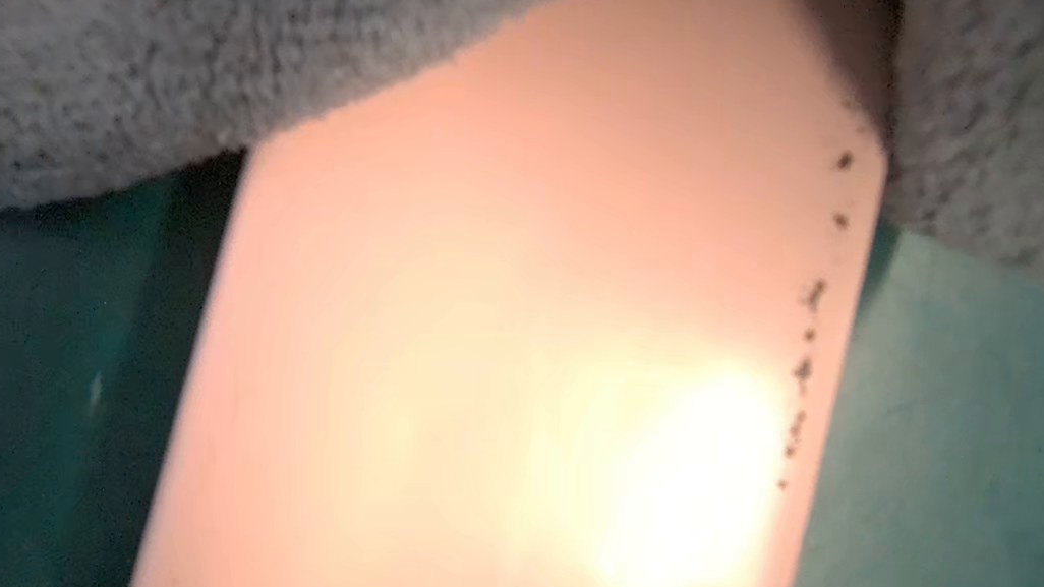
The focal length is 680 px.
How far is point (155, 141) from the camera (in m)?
0.081
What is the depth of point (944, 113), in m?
0.072
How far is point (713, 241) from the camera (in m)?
0.077
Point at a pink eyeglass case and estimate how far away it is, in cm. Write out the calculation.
Location: (468, 430)
Edges: (204, 325), (818, 467)
Size in pixels = sqrt((818 - 204)^2 + (467 - 325)^2) = 630 px
True size: about 7.0 cm
Distance from the camera = focal length * true size / size in pixels = 680 * 7.0 / 630 = 7.6 cm
